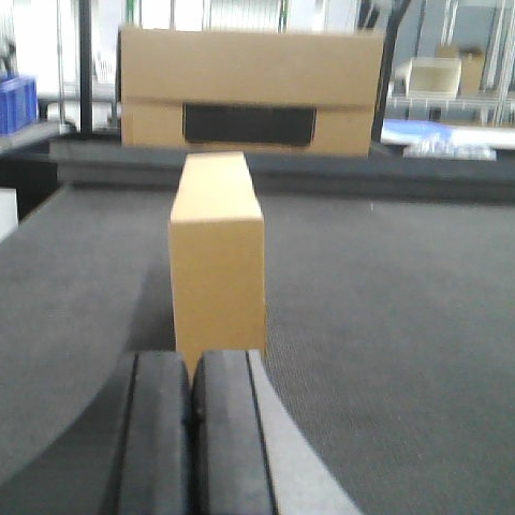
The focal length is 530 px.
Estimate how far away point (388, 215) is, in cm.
85.7
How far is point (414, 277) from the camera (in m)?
0.611
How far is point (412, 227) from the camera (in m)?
0.796
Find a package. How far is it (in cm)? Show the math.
Location: (216, 264)
Endpoints: (170, 266), (263, 264)
Apparent size = √((263 - 170)² + (266 - 264)²) = 93 px
Real size ≈ 5.4 cm
Depth = focal length · real size / apparent size = 530 · 5.4 / 93 = 30.8 cm
